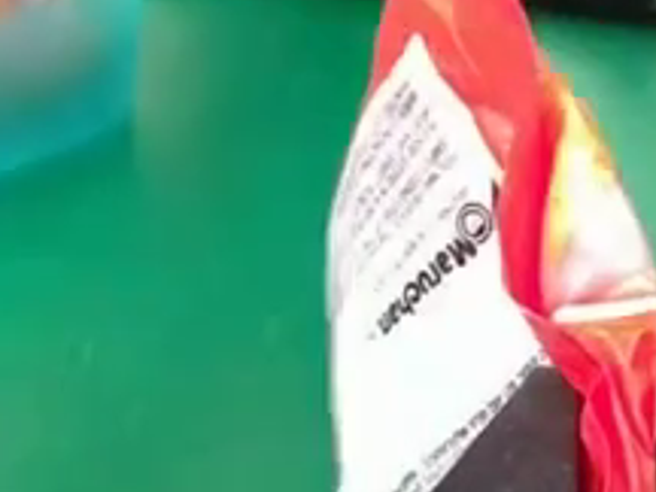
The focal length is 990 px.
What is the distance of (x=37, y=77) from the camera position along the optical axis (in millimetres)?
375

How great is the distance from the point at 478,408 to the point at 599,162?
3.0 cm

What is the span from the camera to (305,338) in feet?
1.071

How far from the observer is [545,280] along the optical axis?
0.329ft

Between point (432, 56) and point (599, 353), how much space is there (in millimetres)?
52

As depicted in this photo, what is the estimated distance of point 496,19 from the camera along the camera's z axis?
12.1 centimetres

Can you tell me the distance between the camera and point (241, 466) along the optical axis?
0.287 metres

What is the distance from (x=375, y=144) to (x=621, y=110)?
1.122ft

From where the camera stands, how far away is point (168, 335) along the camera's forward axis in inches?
12.88

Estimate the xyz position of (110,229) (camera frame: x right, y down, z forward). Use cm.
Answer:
(-7.4, -0.6, 36.8)

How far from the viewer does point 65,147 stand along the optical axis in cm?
40.4

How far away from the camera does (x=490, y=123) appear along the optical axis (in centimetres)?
11.6

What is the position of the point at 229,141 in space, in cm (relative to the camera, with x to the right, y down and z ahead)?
(-3.8, -4.3, 41.5)

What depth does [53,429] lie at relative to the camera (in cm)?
29.7

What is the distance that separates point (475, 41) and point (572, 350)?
4.6 centimetres

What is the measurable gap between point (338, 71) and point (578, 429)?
0.389 metres

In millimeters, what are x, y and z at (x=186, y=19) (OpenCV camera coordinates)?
(-65, -109, 493)

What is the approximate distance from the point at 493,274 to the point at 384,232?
25 mm
